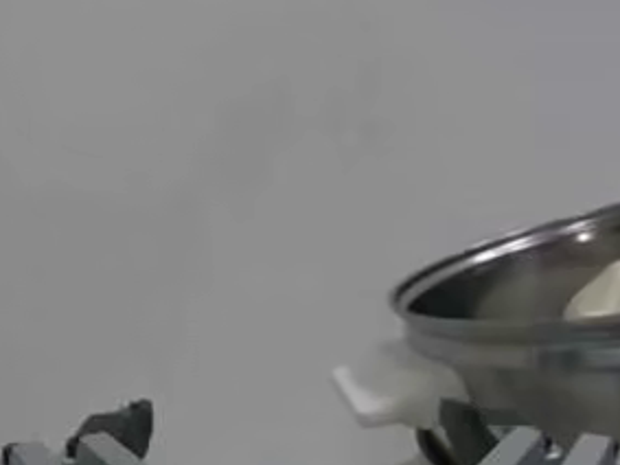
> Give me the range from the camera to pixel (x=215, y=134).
0.641 metres
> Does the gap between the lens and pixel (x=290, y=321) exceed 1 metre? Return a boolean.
false
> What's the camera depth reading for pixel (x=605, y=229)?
0.475 metres
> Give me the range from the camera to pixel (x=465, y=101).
0.661 metres
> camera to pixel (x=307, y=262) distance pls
0.658 metres
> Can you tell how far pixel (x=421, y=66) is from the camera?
0.655 metres
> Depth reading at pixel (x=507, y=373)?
0.266 metres
